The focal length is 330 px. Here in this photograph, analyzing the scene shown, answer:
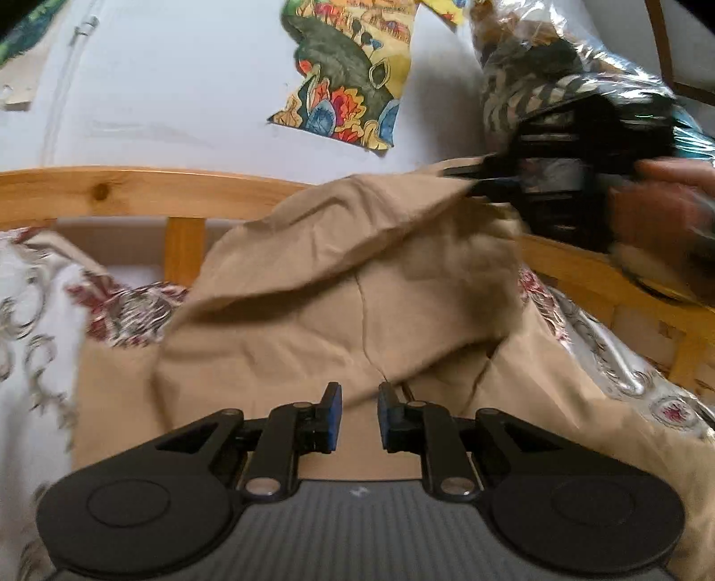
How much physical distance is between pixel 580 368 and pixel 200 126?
54.9cm

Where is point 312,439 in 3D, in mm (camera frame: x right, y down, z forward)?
(-15, 38, 93)

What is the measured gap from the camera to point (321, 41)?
0.384 m

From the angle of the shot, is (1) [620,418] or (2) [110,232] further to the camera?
(2) [110,232]

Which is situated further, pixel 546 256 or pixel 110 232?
pixel 546 256

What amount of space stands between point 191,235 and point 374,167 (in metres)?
0.331

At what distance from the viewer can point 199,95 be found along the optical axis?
0.325 metres

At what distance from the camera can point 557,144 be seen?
0.512 feet

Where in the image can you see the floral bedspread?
[36, 295]

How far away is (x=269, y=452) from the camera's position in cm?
7.2

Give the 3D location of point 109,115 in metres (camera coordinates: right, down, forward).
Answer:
(-0.304, -0.237, 0.260)

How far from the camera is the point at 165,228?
313 mm

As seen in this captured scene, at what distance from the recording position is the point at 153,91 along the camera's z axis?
0.931 feet

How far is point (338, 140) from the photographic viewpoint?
1.553ft

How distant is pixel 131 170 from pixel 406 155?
18.18 inches

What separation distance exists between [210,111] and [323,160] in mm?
189

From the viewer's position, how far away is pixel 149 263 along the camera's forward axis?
1.054ft

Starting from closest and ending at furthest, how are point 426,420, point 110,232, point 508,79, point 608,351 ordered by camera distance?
point 426,420, point 110,232, point 608,351, point 508,79
